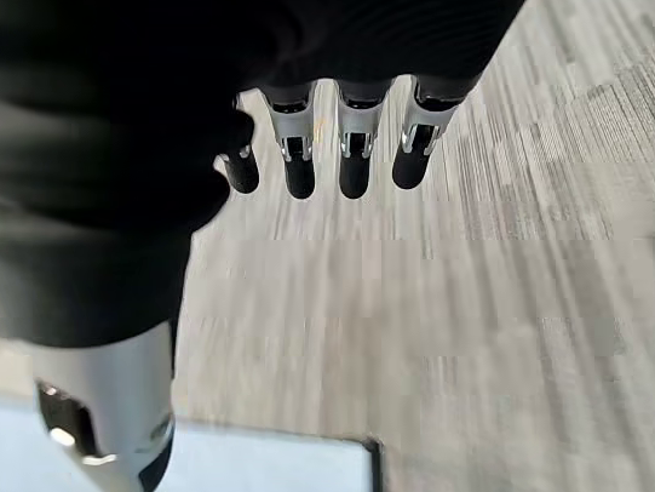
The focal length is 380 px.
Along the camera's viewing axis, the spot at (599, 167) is 72 centimeters out.
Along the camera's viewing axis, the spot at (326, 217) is 130 centimeters out.
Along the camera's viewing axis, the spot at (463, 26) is 7 centimeters out.
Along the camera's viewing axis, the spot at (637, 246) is 62 centimeters out.
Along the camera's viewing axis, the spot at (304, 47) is 7 centimeters out.
